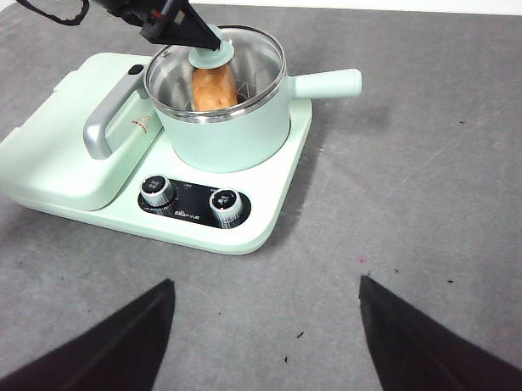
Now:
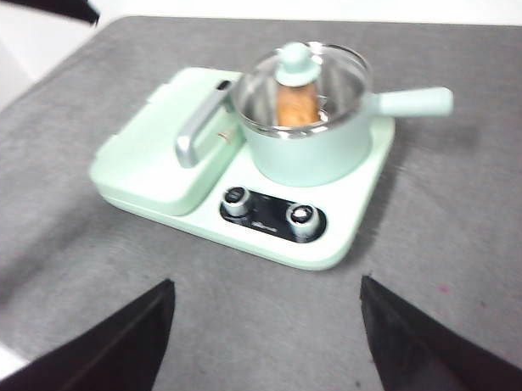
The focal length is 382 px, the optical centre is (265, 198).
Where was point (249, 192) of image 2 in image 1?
[170, 181]
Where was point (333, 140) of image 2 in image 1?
[251, 123]
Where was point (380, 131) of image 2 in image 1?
[299, 114]
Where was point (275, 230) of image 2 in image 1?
[198, 217]
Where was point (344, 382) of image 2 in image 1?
[273, 360]
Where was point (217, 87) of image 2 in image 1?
[129, 72]
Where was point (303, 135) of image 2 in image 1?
[221, 119]
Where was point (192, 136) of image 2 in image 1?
[103, 125]
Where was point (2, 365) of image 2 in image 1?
out of view
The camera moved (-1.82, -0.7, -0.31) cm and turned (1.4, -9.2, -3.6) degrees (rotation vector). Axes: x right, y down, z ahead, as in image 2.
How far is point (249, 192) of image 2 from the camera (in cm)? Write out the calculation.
Same point in image 1: (170, 181)
Lens distortion: small
With the camera's turn undone = (170, 181) rotated by (-1.4, 9.2, 3.6) degrees = (234, 187)
Shift in x = 234 - 249 = -15 px
Pixels from centre = 234 - 265 = -31 px
Depth = (focal length * move right - pixels from centre * move ahead) / shift = (382 * (-1.82) - (-31) * (-0.31)) / (-15) = (-695.24 - 9.61) / (-15) = -704.85 / (-15) = 47.0 cm
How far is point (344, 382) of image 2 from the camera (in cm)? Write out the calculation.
Same point in image 1: (273, 360)
Lens distortion: small
With the camera's turn undone = (273, 360) rotated by (-1.4, 9.2, 3.6) degrees = (325, 376)
Shift in x = 325 - 344 = -19 px
Pixels from centre = 325 - 265 = 60 px
Depth = (focal length * move right - pixels from centre * move ahead) / shift = (382 * (-1.82) - 60 * (-0.31)) / (-19) = (-695.24 - (-18.6)) / (-19) = -676.64 / (-19) = 35.6 cm
